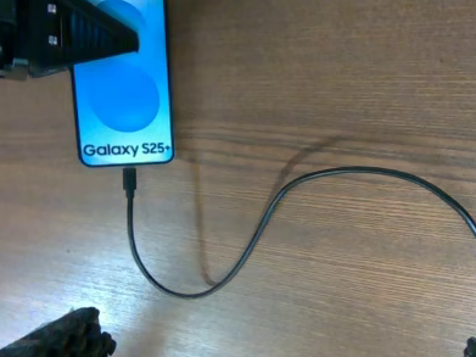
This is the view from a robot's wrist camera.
| lateral correction for the phone | 14.4 centimeters left |
| the phone forward distance from tips along the tool axis | 25.5 centimeters |
